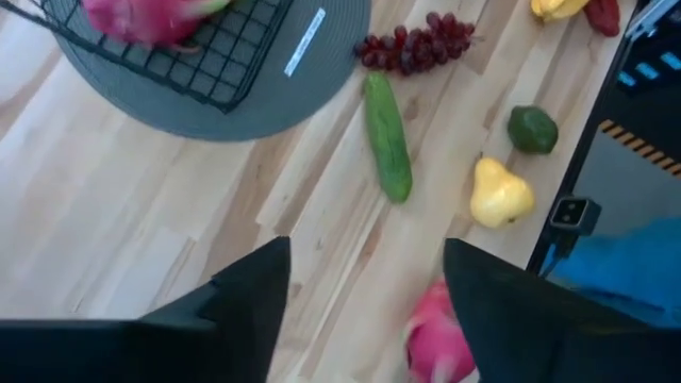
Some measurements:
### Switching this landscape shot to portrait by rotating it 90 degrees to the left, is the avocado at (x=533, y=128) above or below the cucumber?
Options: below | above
above

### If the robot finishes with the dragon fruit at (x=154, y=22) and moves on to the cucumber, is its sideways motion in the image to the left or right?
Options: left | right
right

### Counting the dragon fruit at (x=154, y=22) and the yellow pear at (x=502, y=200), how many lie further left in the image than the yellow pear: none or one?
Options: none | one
one

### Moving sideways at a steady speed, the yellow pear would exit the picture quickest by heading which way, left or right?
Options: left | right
right

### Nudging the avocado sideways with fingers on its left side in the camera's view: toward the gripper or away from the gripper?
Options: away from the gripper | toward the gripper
away from the gripper

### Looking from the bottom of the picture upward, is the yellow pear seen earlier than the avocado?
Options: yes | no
yes

